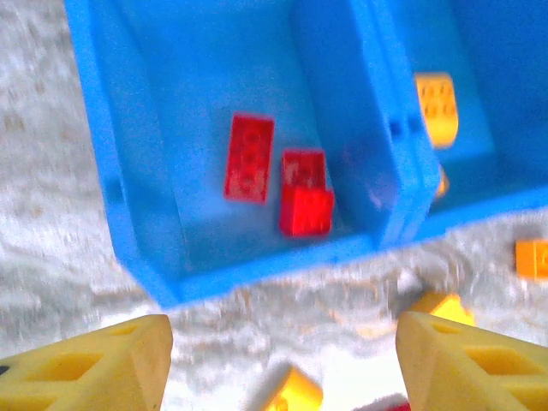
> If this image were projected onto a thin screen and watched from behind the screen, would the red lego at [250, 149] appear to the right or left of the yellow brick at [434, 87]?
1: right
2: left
1
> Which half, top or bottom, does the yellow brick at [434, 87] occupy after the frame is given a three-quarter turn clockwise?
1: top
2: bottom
1
